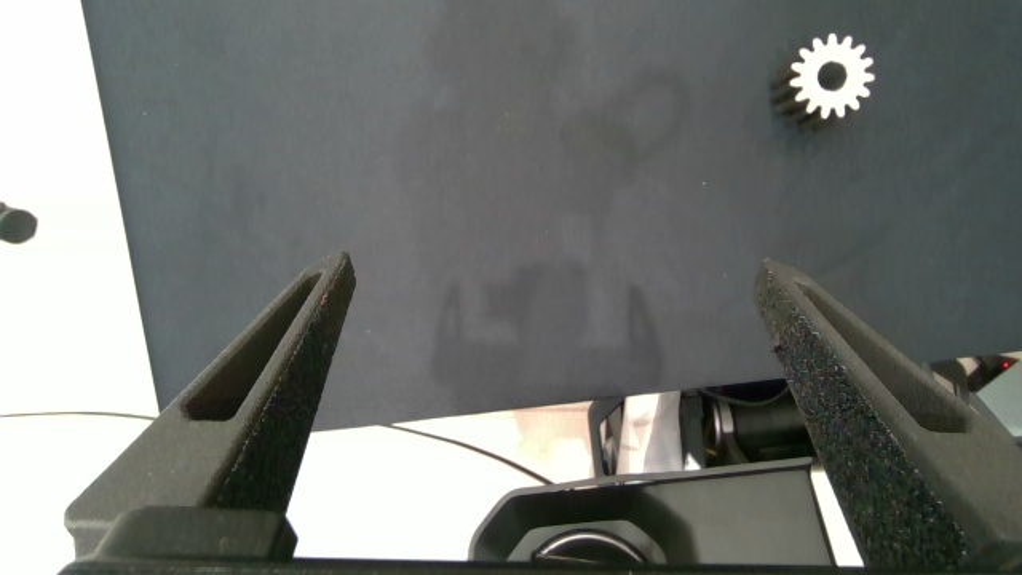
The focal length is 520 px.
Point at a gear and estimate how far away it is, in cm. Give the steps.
Position in the image: (821, 87)
Edge pixels: (800, 61), (858, 106)
Span in the image = sqrt((858 - 800)^2 + (106 - 61)^2) = 73 px
Actual span ≈ 3.8 cm
Distance = focal length * actual span / span in the image = 520 * 3.8 / 73 = 27.1 cm
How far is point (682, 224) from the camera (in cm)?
29.8
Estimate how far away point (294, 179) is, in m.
0.303
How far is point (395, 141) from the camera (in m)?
0.300
